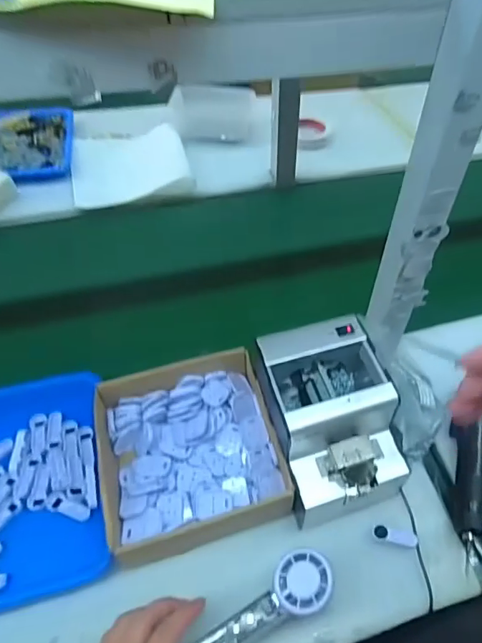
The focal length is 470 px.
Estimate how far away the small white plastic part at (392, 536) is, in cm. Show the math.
Edges: (373, 532), (418, 541)
Actual size ≈ 5.2 cm
Size in pixels = √((418 − 373)² + (541 − 532)²) = 46 px
Depth = focal length × actual size / size in pixels = 470 × 5.2 / 46 = 53.1 cm
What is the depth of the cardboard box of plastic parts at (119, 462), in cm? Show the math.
Edges: (99, 494), (280, 444)
Actual size ≈ 22.0 cm
Size in pixels = √((280 − 99)² + (494 − 444)²) = 188 px
Depth = focal length × actual size / size in pixels = 470 × 22.0 / 188 = 55.0 cm
